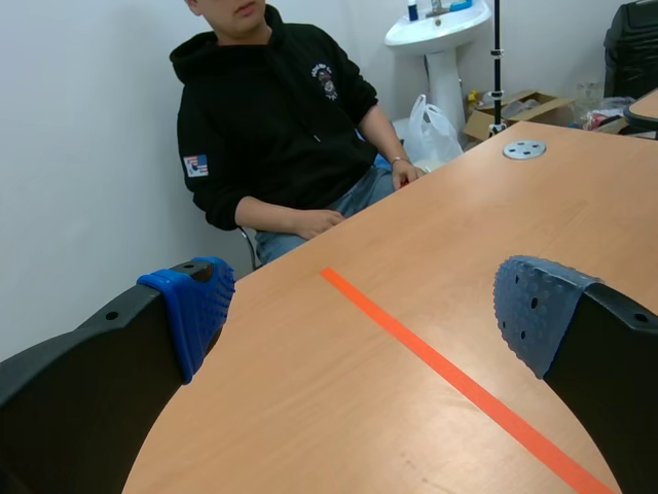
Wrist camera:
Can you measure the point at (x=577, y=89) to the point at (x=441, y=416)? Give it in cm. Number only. 278.4
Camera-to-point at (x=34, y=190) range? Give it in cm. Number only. 78.7
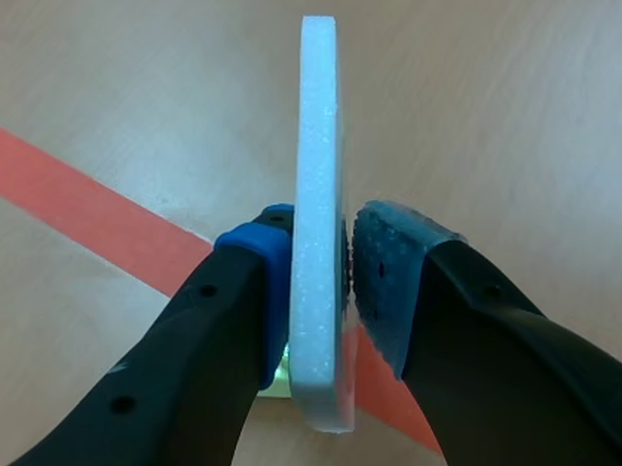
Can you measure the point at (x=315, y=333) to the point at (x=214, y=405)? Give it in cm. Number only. 1.8
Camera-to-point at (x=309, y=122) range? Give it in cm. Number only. 10.2
